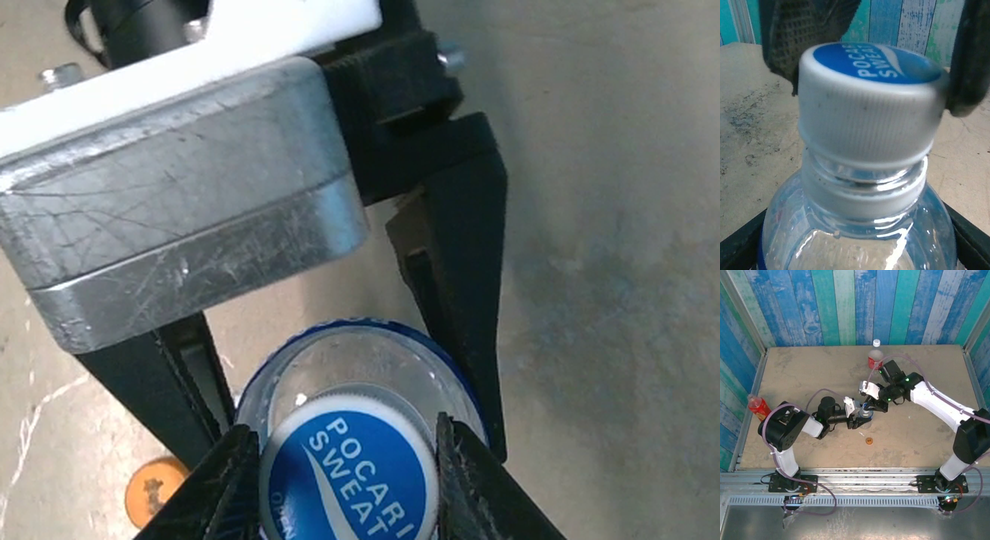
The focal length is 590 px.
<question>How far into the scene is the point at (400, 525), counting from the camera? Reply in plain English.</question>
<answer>Its depth is about 9.2 cm.</answer>
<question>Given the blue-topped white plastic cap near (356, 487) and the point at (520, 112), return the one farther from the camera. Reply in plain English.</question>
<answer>The point at (520, 112), by depth.</answer>
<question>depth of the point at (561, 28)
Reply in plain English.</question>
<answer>The camera is 28.9 cm from the point at (561, 28).</answer>
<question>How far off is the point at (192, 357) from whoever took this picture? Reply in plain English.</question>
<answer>13.8 cm or so.</answer>
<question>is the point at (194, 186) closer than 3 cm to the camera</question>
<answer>No.</answer>
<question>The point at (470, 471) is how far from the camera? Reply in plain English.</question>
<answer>7.5 cm, roughly.</answer>
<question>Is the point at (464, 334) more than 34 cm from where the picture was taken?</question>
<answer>No.</answer>
